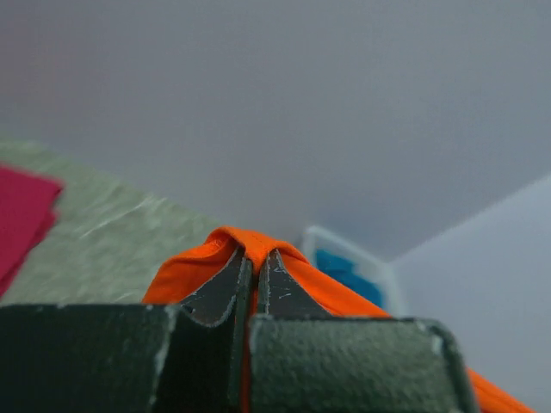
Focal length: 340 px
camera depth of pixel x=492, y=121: 0.670 m
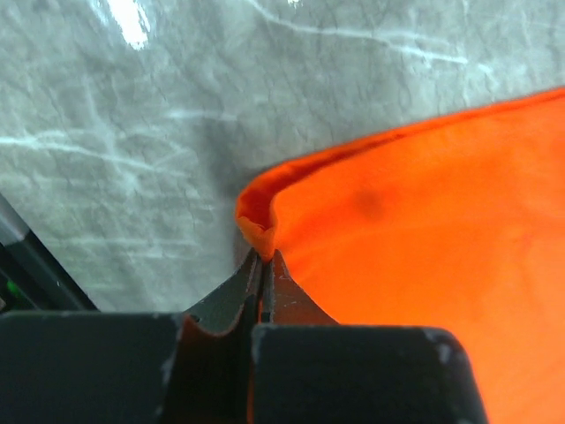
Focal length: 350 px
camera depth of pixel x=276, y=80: 0.136 m
